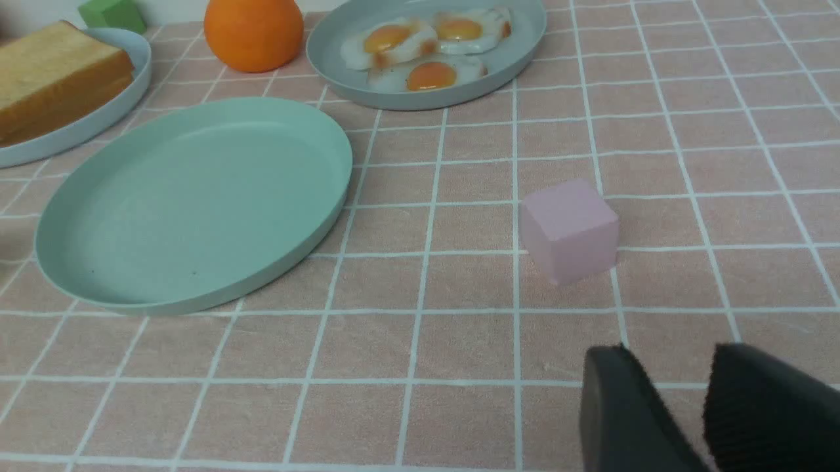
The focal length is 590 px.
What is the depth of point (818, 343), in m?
0.254
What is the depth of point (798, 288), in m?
0.275
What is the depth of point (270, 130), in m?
0.417
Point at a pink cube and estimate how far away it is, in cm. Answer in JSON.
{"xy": [569, 229], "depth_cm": 27.2}
